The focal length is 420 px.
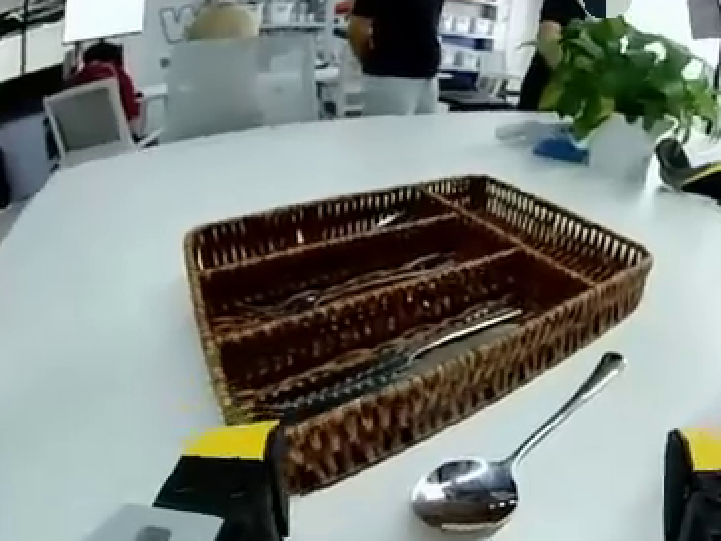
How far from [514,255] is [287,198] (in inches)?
13.87

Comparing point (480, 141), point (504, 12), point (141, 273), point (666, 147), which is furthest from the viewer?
point (504, 12)

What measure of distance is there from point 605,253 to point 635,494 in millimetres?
248

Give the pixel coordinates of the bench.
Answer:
(64,310)

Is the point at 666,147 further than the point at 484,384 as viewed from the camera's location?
Yes

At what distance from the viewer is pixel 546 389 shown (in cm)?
24.8

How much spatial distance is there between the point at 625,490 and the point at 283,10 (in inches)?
186.64

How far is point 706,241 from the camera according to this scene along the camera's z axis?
0.423 meters

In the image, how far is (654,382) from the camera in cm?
23.7

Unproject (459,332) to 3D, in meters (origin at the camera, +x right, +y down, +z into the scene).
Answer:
(0.071, 0.046, 0.296)

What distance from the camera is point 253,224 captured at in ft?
1.275

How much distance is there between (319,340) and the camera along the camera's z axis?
10.68 inches

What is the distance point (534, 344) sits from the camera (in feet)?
0.793

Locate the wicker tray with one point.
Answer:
(607, 281)

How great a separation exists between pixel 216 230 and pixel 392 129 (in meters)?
0.720

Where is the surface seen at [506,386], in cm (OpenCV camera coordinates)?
(8.9, 7.5, 24.6)

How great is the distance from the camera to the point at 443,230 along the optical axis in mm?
392

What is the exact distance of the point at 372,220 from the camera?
441 millimetres

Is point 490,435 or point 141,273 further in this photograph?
point 141,273
